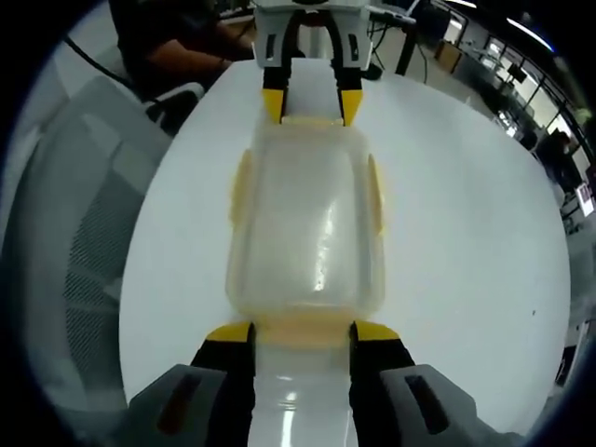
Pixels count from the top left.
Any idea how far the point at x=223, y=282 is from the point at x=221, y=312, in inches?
1 in
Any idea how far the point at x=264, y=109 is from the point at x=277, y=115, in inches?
3 in
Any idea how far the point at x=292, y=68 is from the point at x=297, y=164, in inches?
11 in
